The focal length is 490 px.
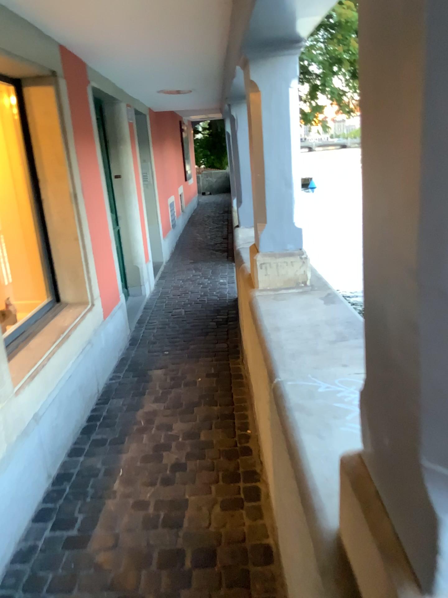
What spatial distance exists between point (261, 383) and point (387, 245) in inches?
53.7

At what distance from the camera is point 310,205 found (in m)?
2.47

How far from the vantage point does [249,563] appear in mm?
1729

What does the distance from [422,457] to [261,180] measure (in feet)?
6.58

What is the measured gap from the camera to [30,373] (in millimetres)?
2217

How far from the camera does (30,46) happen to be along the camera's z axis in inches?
98.5

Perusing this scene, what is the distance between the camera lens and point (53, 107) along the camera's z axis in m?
2.87

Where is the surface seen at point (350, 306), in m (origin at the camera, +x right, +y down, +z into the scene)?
(0.55, 0.06, 2.12)

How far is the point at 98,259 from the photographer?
3.35 metres

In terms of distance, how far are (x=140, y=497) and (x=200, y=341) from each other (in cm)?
184

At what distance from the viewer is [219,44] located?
3088 mm

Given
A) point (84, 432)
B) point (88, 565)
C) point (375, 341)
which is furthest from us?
point (84, 432)

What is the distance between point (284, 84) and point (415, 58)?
190 centimetres

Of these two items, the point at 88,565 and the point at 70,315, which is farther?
the point at 70,315

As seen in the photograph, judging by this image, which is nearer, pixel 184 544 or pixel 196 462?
pixel 184 544

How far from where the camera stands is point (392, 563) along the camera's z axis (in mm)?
639

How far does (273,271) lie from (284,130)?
0.67m

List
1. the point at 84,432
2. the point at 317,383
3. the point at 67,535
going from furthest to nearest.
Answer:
the point at 84,432
the point at 67,535
the point at 317,383

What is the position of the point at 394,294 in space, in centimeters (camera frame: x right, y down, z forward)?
(20, 0, 58)

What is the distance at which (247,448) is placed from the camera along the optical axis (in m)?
2.42

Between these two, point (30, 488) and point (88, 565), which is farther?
point (30, 488)

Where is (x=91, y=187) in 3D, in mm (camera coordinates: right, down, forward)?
(-886, -708, 3318)

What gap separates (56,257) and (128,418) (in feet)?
3.66
